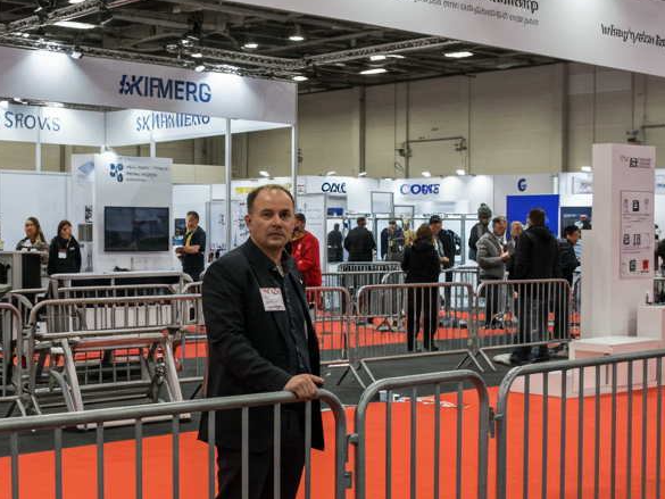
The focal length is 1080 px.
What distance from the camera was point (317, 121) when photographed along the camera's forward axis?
36.1 metres

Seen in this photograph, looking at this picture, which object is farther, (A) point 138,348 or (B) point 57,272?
(B) point 57,272

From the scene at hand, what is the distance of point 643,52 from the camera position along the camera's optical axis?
41.3 ft

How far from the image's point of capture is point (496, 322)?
43.2ft

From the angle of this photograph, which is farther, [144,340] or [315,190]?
[315,190]

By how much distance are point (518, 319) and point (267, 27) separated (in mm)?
14631

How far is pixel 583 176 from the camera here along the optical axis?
25776 millimetres

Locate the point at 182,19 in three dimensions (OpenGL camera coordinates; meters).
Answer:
(-3.33, 5.05, -24.00)

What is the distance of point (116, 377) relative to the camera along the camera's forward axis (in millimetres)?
9335

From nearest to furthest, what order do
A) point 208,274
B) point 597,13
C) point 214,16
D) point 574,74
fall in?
1. point 208,274
2. point 597,13
3. point 214,16
4. point 574,74

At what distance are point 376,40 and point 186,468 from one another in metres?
22.0

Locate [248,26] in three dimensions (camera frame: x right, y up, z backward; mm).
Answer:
(-1934, 5031, -24777)

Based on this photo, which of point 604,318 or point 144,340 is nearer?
point 144,340

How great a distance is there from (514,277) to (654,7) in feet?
11.2

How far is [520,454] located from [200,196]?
66.4 feet

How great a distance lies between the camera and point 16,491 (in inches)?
122

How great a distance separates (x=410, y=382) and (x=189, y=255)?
13.5 m

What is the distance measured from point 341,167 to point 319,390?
31.3 metres

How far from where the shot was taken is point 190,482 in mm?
6587

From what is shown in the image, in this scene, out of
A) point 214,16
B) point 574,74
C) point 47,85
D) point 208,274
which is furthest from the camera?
point 574,74

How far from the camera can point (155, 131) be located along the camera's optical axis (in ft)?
61.6

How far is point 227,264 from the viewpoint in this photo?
13.4 feet

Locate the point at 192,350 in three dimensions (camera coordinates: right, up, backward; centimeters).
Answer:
(-198, -143, -1508)
